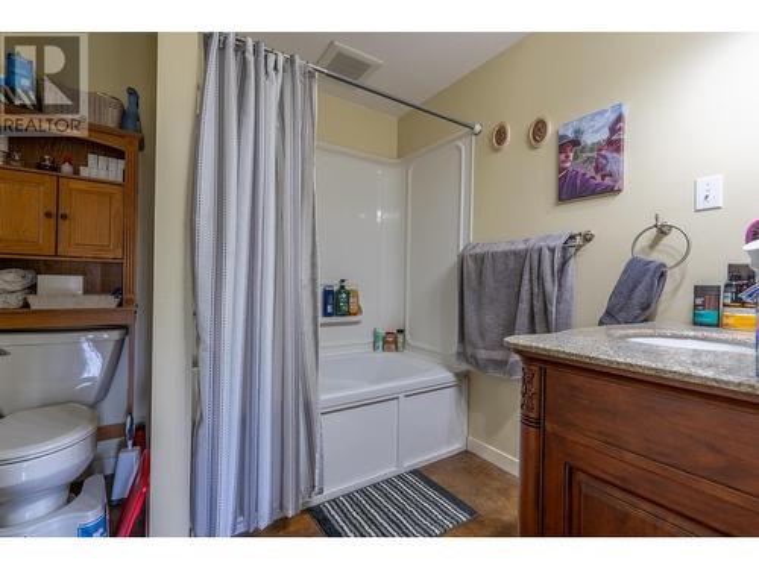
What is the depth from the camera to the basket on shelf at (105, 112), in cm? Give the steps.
Edge pixels: (105, 93), (105, 126)
Physical size across the view ~ 15.0 cm
Apparent size = 126 - 93 = 33 px
Focal length ~ 340 px
Depth = focal length * physical size / apparent size = 340 * 15.0 / 33 = 154.5 cm
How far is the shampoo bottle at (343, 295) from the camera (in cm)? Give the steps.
Edge pixels: (342, 278), (342, 316)
Physical size across the view ~ 27.9 cm
Apparent size = 316 - 278 = 38 px
Depth = focal length * physical size / apparent size = 340 * 27.9 / 38 = 249.6 cm
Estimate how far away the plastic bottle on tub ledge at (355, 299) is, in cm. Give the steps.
Edge pixels: (352, 286), (355, 316)
Physical size across the view ~ 22.7 cm
Apparent size = sqrt((355 - 352)**2 + (316 - 286)**2) = 30 px
Depth = focal length * physical size / apparent size = 340 * 22.7 / 30 = 257.3 cm
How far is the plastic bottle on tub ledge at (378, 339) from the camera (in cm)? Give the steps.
Edge pixels: (378, 328), (377, 351)
Physical size across the view ~ 18.3 cm
Apparent size = sqrt((378 - 377)**2 + (351 - 328)**2) = 23 px
Depth = focal length * physical size / apparent size = 340 * 18.3 / 23 = 270.5 cm
